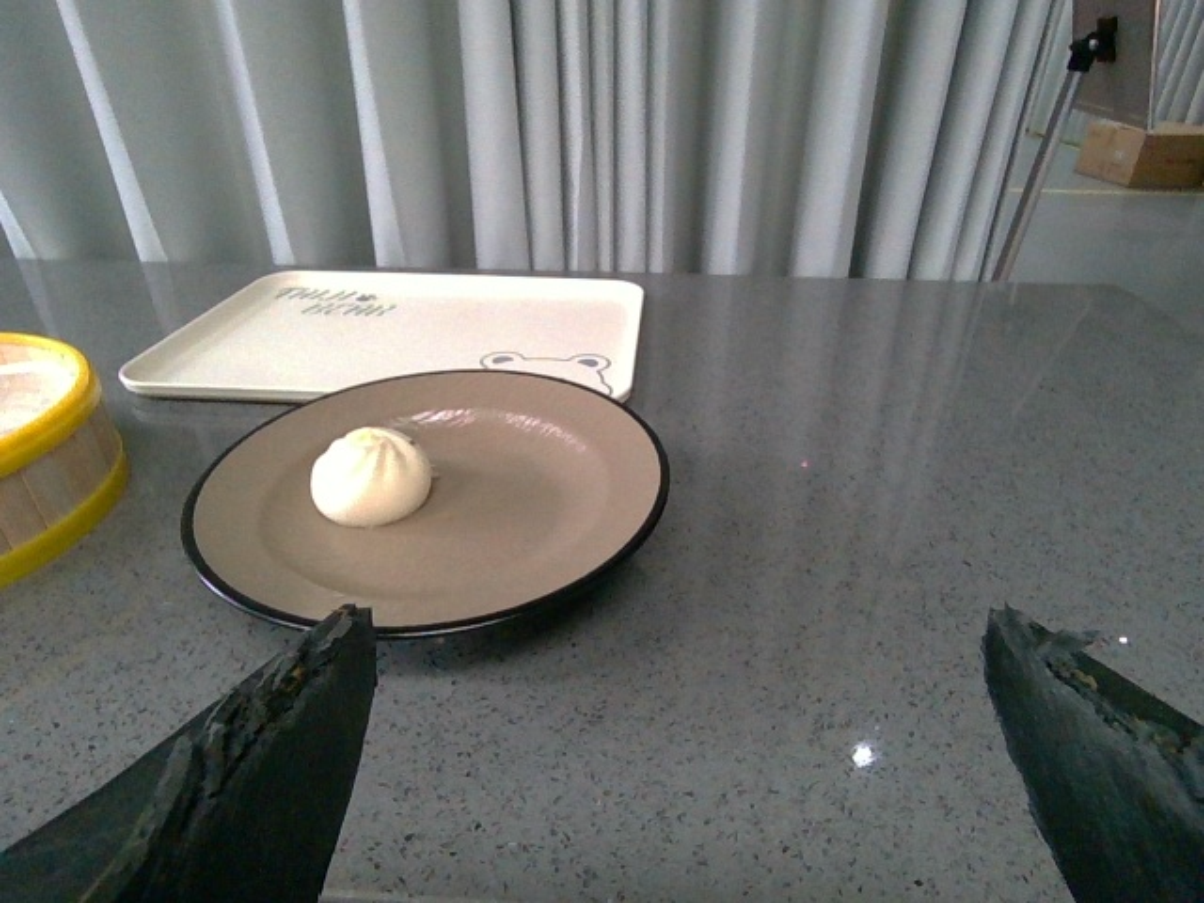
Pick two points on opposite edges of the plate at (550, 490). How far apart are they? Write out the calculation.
True size ≈ 21.6 cm
Edge pixels: (186, 549), (667, 459)
Size in pixels = √((667 - 186)² + (549 - 459)²) = 489 px
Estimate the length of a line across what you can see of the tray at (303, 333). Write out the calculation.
True size ≈ 37.5 cm
Edge pixels: (170, 336), (636, 336)
Size in pixels = 636 - 170 = 466 px
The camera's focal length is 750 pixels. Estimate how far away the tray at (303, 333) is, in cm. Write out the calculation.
Distance = focal length × true size / size in pixels = 750 × 37.5 / 466 = 60.4 cm
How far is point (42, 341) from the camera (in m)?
0.448
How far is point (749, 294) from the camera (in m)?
0.728
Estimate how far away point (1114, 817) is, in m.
0.077
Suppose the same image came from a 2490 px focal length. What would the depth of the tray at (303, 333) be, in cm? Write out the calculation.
Distance = focal length × true size / size in pixels = 2490 × 37.5 / 466 = 200.4 cm
